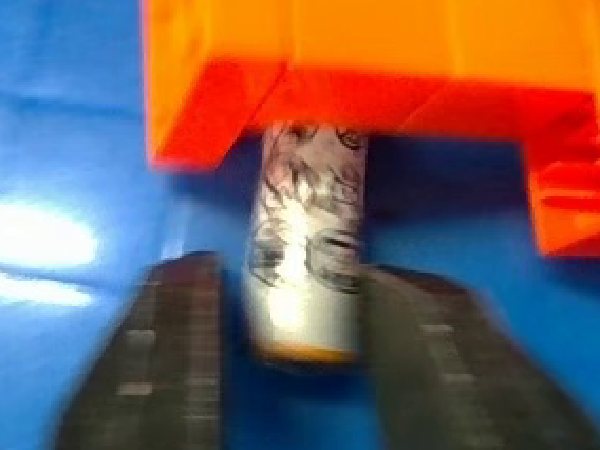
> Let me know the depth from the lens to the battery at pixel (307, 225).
I'd say 4.3 inches.
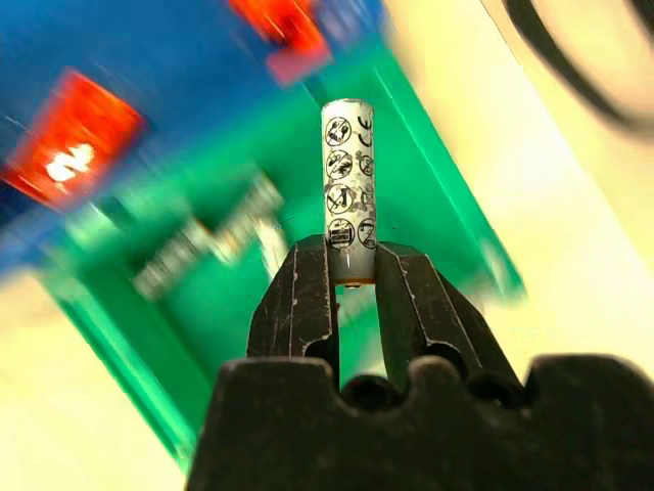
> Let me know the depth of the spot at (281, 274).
I'd say 3.1 inches.
